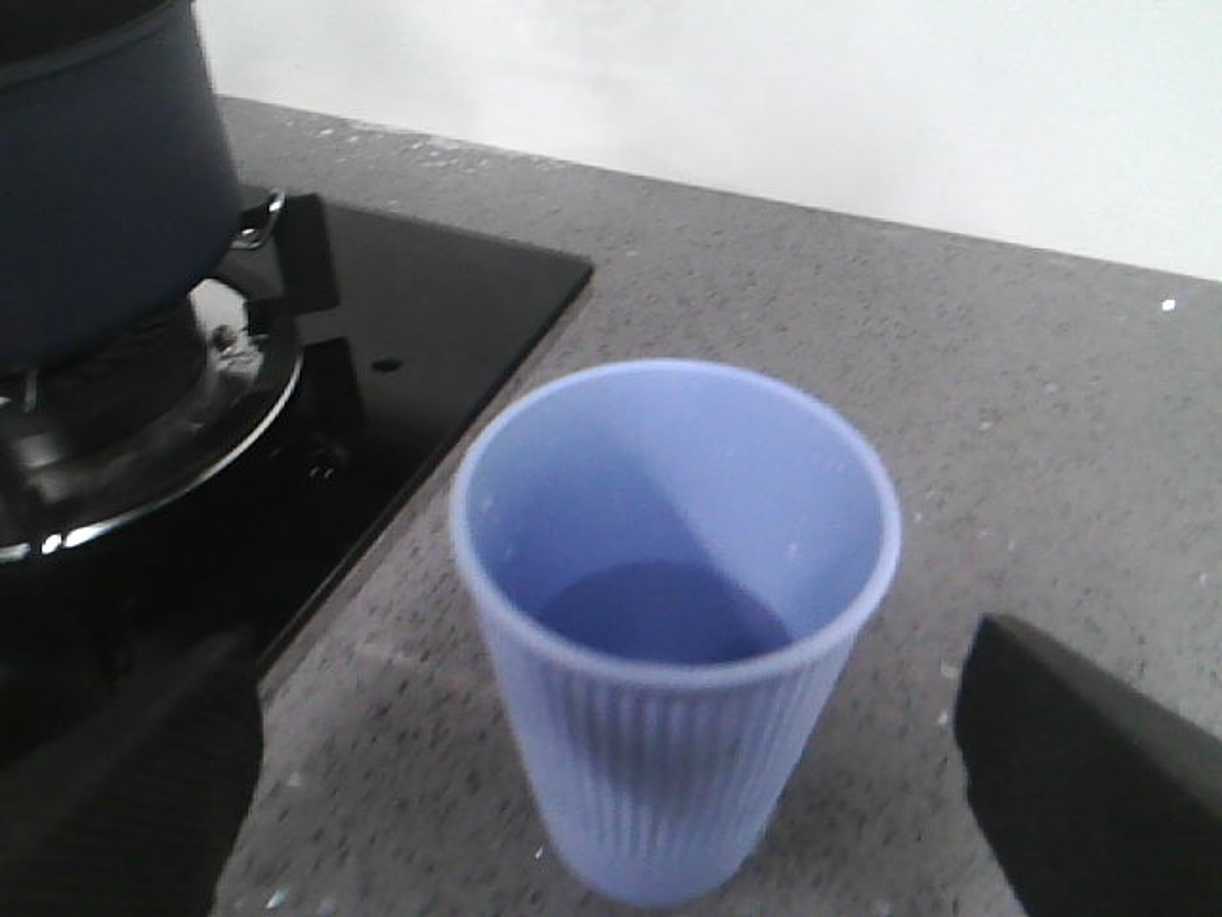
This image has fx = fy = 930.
[request] Tell me how wide the light-blue cup is. (Unit: m) A rough figure will do.
[reply] 0.08
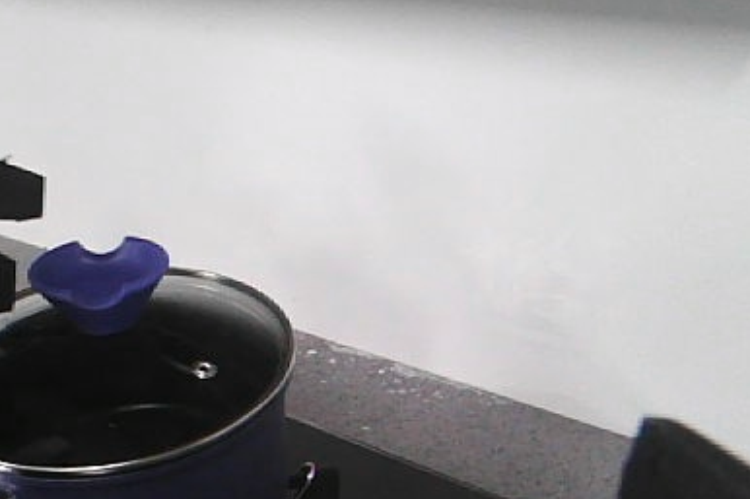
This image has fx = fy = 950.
[request] Tell me how wide the purple-blue lid knob near <102, 288> is. (Unit: m) A rough figure will do.
[reply] 0.05
